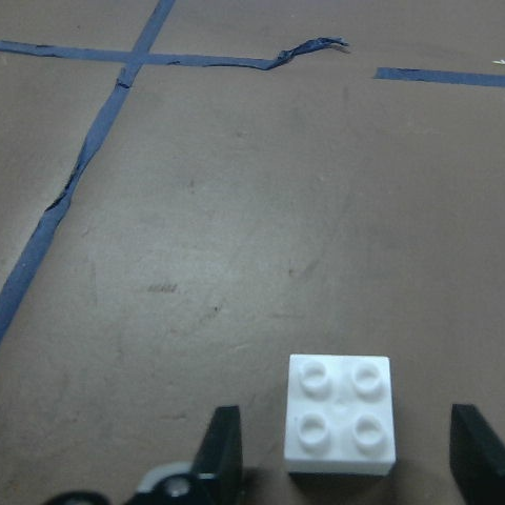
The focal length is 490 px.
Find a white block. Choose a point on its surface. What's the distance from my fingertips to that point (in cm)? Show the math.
Where the fingertips would meet: pixel (344, 428), depth ≈ 16.0 cm
White block: pixel (340, 431), depth ≈ 13.9 cm
Ahead = object depth - fingertip depth = 13.9 - 16.0 = -2.1 cm
Right of the fingertips ≈ -0.3 cm
Down from the fingertips ≈ -0.7 cm
Total distance = √(ahead² + right² + down²) = √((-2.1)² + (-0.3)² + (-0.7)²) = 2.2 cm
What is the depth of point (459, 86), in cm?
26.0
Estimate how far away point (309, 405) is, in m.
0.143
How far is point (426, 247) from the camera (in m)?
0.202
